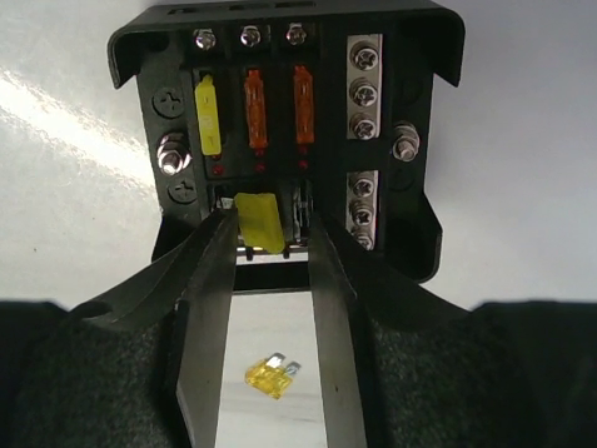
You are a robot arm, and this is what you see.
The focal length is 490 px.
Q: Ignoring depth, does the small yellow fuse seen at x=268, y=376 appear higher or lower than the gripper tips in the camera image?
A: Lower.
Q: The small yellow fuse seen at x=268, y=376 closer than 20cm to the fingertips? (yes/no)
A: Yes.
